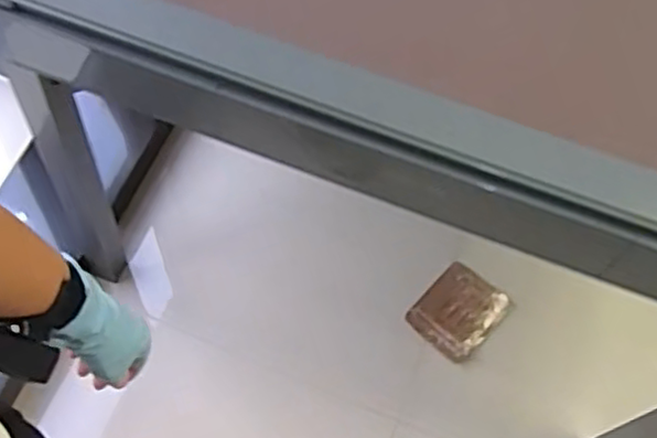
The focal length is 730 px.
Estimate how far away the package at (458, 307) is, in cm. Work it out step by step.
Opposite edges: (485, 279), (430, 346)
Actual size: about 17.8 cm
Size in the image = sqrt((485 - 430)^2 + (346 - 279)^2) = 87 px
Distance = focal length * actual size / size in the image = 730 * 17.8 / 87 = 149.4 cm
